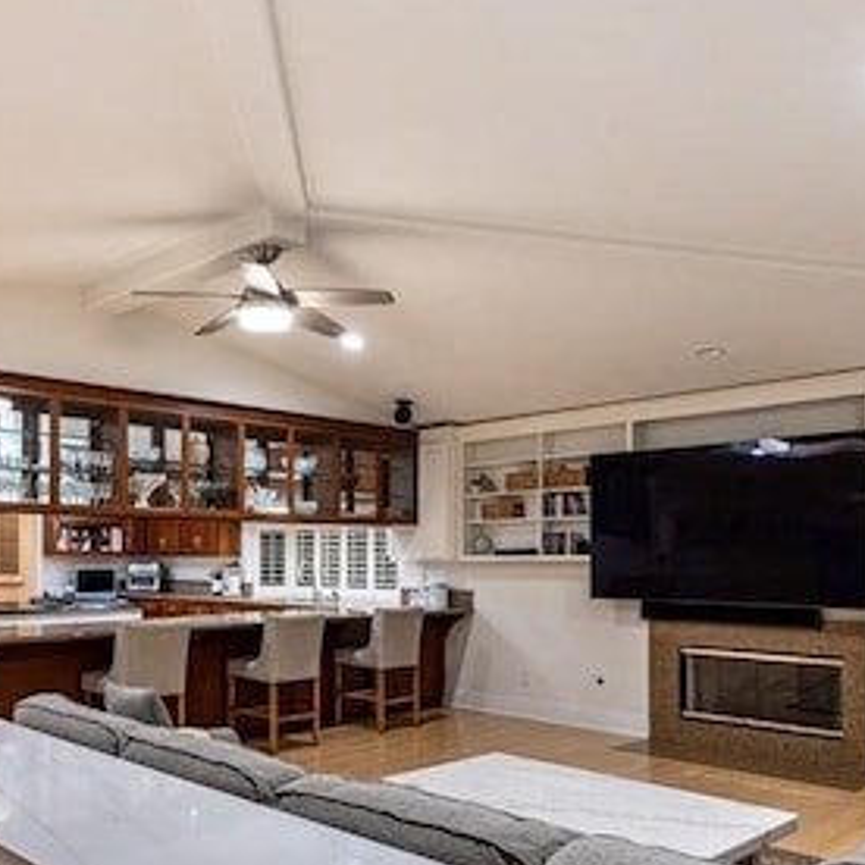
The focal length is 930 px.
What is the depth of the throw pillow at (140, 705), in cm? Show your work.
Opposite edges: (104, 697), (171, 712)
True size ≈ 22.9 cm
Apparent size = √((171 − 104)² + (712 − 697)²) = 69 px
Distance from the camera = focal length × true size / apparent size = 930 × 22.9 / 69 = 308.7 cm
